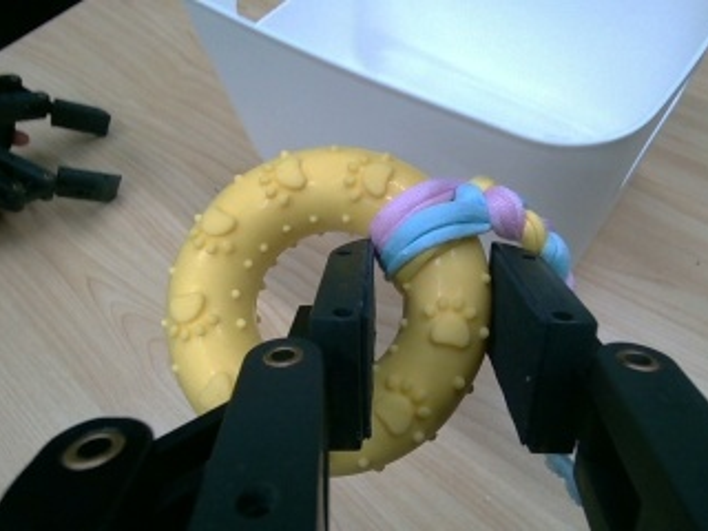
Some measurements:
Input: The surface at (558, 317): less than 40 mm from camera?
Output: No
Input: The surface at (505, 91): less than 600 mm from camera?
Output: Yes
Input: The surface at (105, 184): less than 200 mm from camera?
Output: No
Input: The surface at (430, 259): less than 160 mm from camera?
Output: Yes
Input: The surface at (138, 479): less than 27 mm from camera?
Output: No
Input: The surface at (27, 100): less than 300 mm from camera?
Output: No
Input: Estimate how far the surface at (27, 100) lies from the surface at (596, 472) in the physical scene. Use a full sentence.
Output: Taking depth into account, the surface at (596, 472) and the surface at (27, 100) are 438 mm apart.
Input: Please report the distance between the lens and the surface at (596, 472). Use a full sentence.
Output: Looking through the camera, the surface at (596, 472) is about 70 mm away.
